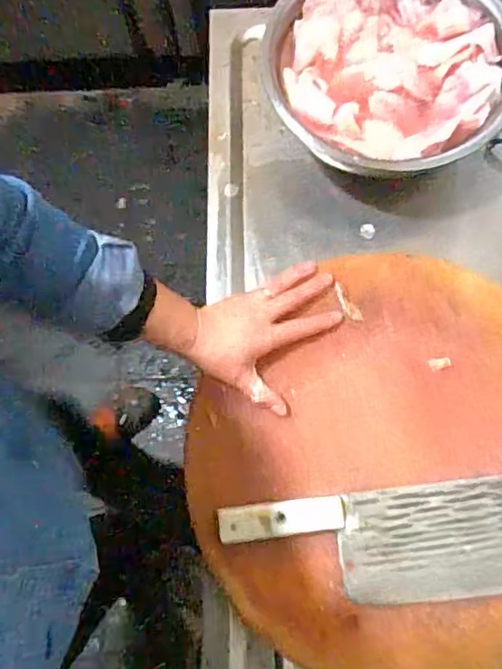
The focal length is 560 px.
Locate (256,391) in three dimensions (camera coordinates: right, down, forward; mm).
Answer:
(6, 55, 555)

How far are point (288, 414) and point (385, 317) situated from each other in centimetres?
14.6

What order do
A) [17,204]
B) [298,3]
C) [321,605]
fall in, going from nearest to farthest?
[17,204], [321,605], [298,3]

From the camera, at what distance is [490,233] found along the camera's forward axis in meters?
0.674

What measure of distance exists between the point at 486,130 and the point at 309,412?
0.363m

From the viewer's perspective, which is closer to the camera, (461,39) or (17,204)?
(17,204)

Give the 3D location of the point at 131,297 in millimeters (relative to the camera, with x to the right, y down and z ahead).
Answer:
(-100, -32, 473)

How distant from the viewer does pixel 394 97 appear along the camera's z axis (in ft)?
2.083

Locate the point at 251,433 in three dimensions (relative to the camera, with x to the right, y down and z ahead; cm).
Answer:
(0.1, 9.6, 55.5)

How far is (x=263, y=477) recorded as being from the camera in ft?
1.805

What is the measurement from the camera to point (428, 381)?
57.3 cm

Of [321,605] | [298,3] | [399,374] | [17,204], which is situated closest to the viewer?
[17,204]

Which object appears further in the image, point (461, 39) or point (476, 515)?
point (461, 39)

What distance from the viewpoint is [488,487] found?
0.534 metres

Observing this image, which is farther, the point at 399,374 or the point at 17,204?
the point at 399,374

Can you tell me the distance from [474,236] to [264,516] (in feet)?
1.378

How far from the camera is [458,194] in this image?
2.239 ft

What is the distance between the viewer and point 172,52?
22.66 inches

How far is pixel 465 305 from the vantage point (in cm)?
58.7

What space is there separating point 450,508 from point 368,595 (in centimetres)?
11.0

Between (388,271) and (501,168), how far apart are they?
23.1 centimetres

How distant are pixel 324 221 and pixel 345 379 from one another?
0.234 m

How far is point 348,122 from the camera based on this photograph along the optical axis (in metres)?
0.628
